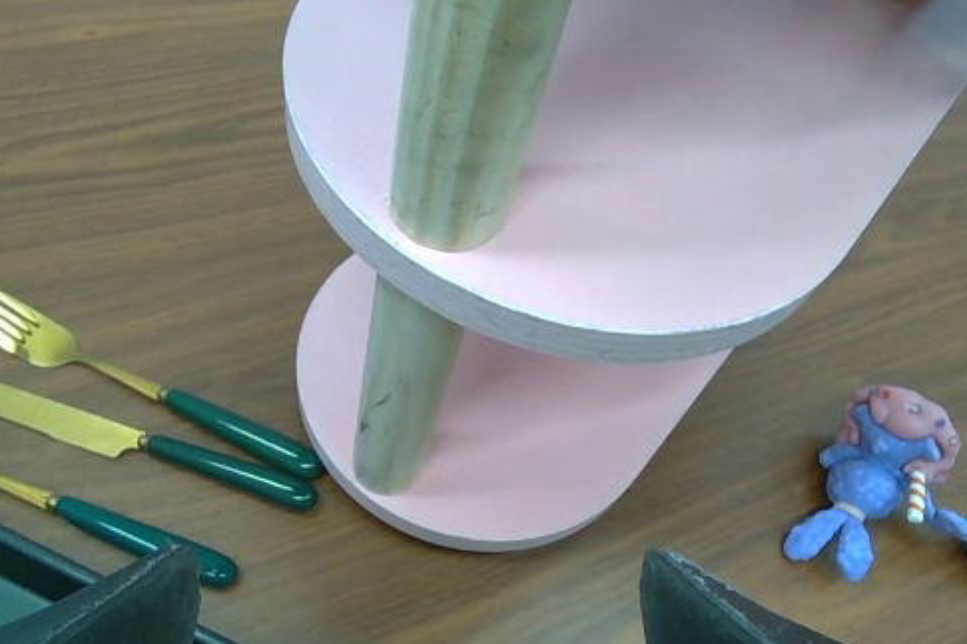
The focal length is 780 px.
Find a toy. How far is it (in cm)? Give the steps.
Pixel: (894, 435)
Edge pixels: (839, 567), (916, 394)
Span in the image = √((916 − 839)² + (567 − 394)²) = 189 px
True span ≈ 9.0 cm
Depth = focal length × true span / span in the image = 780 × 9.0 / 189 = 37.1 cm
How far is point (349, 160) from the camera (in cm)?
20.2
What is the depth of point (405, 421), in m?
0.28
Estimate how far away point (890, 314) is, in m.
0.47
